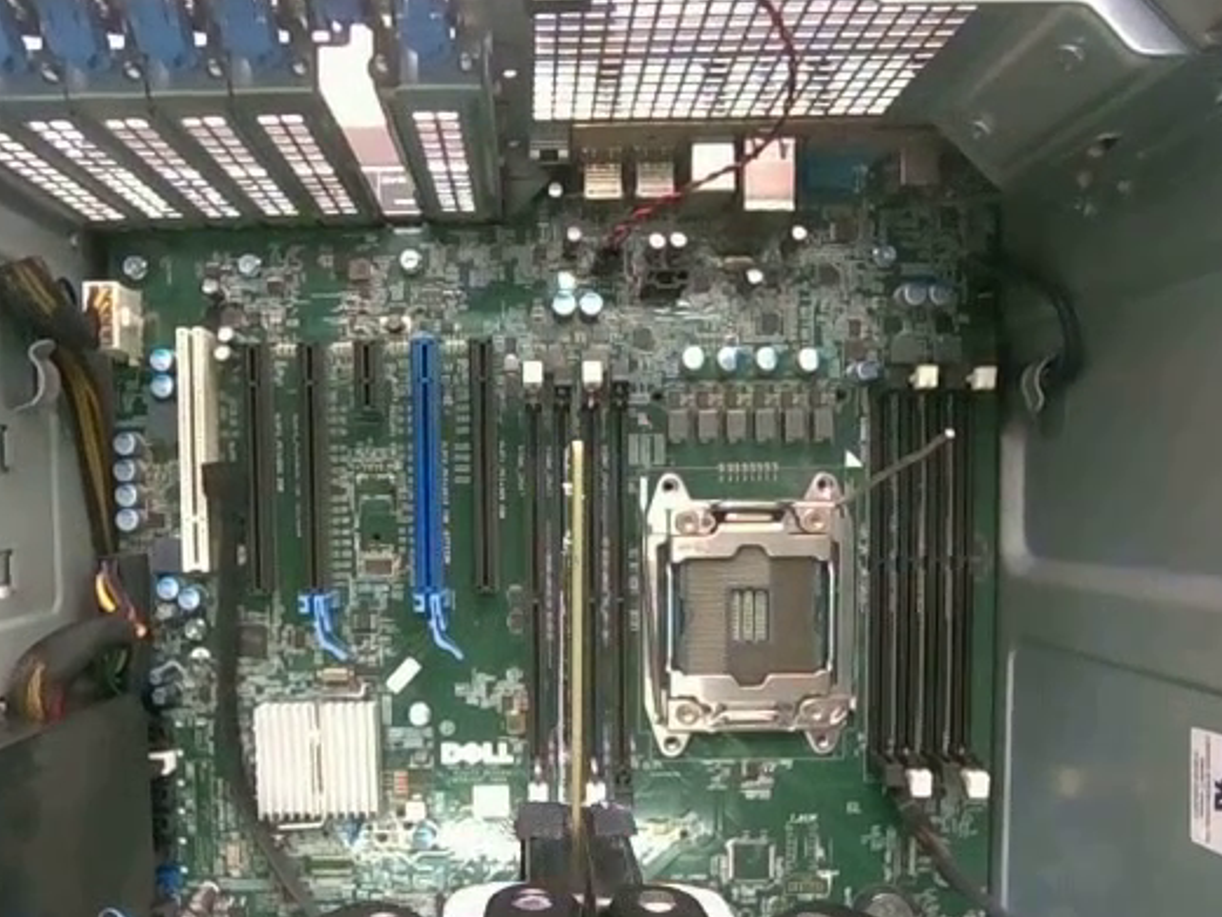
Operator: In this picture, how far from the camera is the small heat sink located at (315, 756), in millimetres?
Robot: 338 millimetres.
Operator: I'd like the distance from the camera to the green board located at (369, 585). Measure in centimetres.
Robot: 34.0 centimetres.
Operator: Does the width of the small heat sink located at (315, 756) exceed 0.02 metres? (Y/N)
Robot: Y.
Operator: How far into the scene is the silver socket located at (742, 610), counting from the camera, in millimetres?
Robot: 337 millimetres.
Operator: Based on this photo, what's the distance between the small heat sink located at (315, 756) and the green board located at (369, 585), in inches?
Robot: 2.6 inches.
